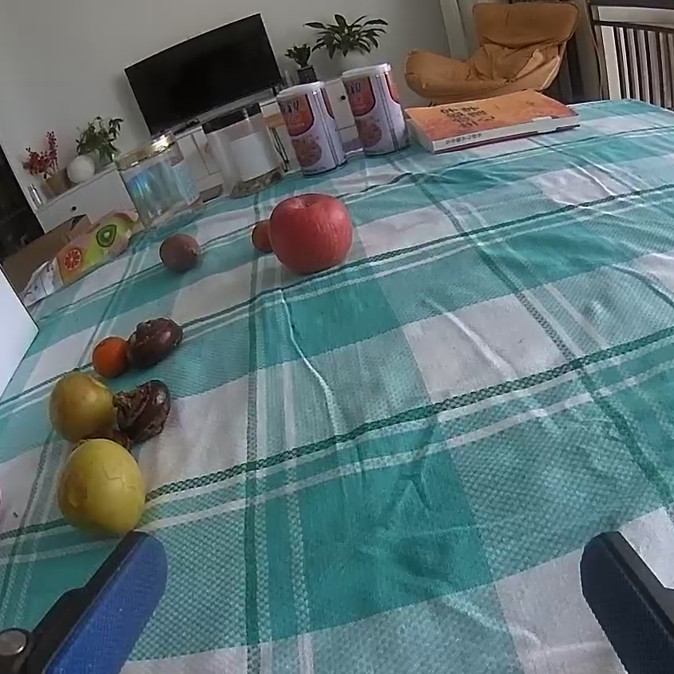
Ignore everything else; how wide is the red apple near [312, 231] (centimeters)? Roughly 6.4 centimeters
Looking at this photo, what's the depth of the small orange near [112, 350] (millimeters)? Roughly 348 millimeters
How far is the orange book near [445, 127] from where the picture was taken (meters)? Roughly 0.550 meters
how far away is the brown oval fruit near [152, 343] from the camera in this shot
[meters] Roughly 0.338 meters
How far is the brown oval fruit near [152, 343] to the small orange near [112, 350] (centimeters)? Roughly 4.2 centimeters
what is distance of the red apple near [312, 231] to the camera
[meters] Roughly 0.356 meters
